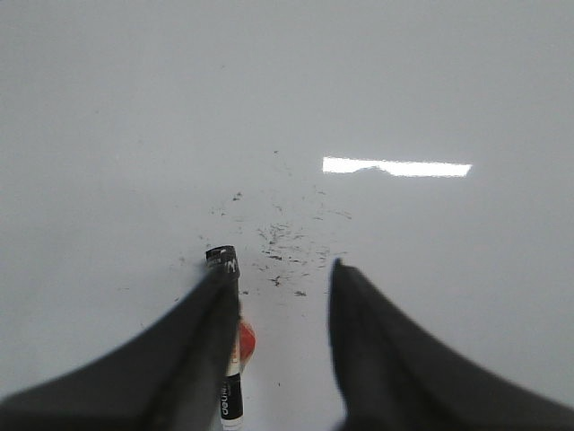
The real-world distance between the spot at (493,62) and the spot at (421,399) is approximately 29.1 cm.
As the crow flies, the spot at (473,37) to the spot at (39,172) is 31.4 cm.
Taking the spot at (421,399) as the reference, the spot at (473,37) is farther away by 23.5 cm.
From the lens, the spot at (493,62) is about 30.2 cm away.
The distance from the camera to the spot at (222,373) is 10.5 cm.
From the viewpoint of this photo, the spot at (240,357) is 30.8 cm away.
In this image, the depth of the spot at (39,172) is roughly 31.1 cm.
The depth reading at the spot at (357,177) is 30.7 cm.
